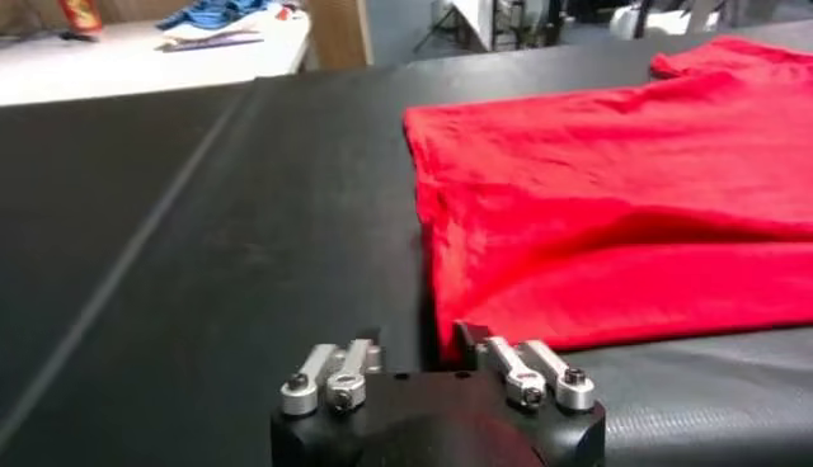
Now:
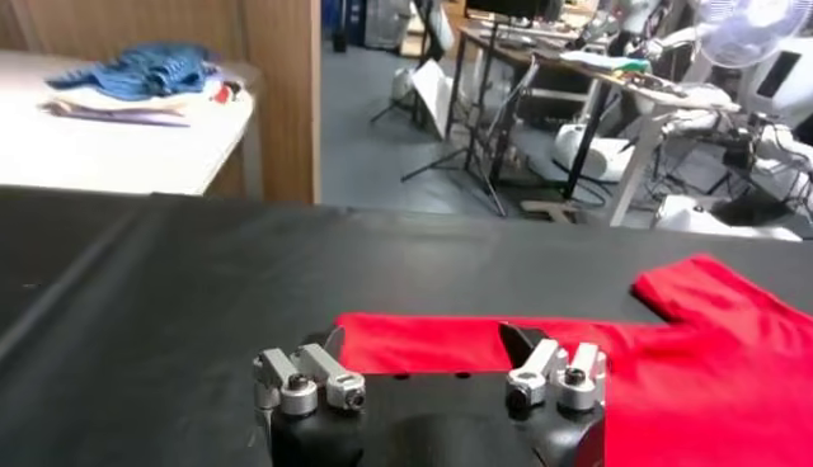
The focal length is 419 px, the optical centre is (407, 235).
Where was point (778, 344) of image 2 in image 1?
[783, 79]
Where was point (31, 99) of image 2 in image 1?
[149, 44]
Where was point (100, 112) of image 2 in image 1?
[198, 41]
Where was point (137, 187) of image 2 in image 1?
[242, 80]
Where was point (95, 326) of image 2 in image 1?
[249, 141]
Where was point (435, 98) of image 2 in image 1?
[476, 10]
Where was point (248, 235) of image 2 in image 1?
[331, 88]
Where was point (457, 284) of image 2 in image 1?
[497, 90]
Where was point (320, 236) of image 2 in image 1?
[385, 81]
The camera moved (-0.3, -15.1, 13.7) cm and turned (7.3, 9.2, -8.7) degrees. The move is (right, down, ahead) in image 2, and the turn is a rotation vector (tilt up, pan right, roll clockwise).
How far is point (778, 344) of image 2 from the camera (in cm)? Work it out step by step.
In image 1: (783, 79)
Lens distortion: small
Corrected for the turn = (783, 79) rotated by (-7.3, -9.2, 8.7) degrees = (680, 196)
Shift in y = 196 − 344 = -148 px
Pixels from centre = 196 − 235 = -39 px
Depth = (focal length × move down − pixels from centre × move ahead) / shift = (419 × (-15.1) − (-39) × 13.7) / (-148) = (-6326.9 − (-534.3)) / (-148) = -5792.6 / (-148) = 39.1 cm
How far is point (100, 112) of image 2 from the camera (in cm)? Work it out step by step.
In image 1: (198, 41)
Lens distortion: small
Corrected for the turn = (198, 41) rotated by (-7.3, -9.2, 8.7) degrees = (152, 53)
Shift in y = 53 − 112 = -59 px
Pixels from centre = 53 − 235 = -182 px
Depth = (focal length × move down − pixels from centre × move ahead) / shift = (419 × (-15.1) − (-182) × 13.7) / (-59) = (-6326.9 − (-2493.4)) / (-59) = -3833.5 / (-59) = 65.0 cm
